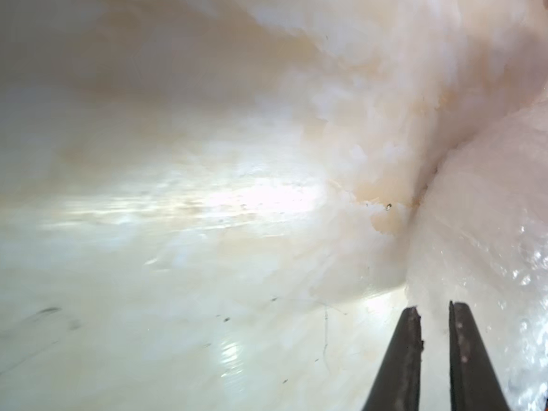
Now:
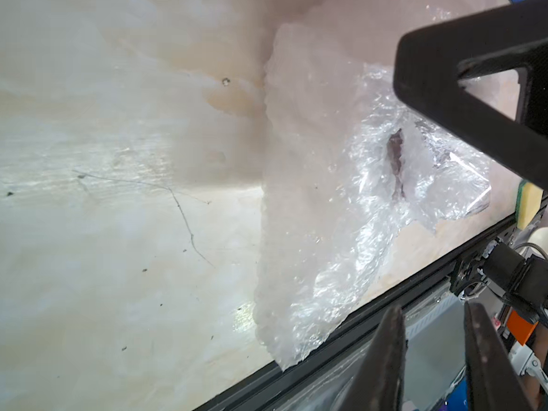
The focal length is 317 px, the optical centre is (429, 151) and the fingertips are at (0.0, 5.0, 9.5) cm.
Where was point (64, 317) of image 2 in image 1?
out of view
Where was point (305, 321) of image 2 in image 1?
out of view
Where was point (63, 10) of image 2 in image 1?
[310, 165]
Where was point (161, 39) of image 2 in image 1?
[359, 178]
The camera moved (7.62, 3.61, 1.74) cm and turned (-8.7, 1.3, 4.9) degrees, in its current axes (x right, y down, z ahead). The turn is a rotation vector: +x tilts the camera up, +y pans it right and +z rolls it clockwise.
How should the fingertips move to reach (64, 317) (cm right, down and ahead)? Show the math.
Same point in image 1: out of view, so can't triangulate
Depth by eye: about 14.7 cm
Right of the camera: about -17.0 cm
Down from the camera: about 7.2 cm
From the fingertips = (right, down, depth) - fingertips = (-17.0, 7.2, 14.7) - (0.0, 5.0, 9.5) = (-17.0, 2.2, 5.2) cm
Between the fingers? no
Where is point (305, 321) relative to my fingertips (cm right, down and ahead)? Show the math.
Same point in image 1: out of view, so can't triangulate
Depth by eye: about 14.0 cm
Right of the camera: about -5.5 cm
Down from the camera: about 7.0 cm
From the fingertips = (right, down, depth) - fingertips = (-5.5, 7.0, 14.0) - (0.0, 5.0, 9.5) = (-5.5, 2.0, 4.5) cm
Between the fingers? no
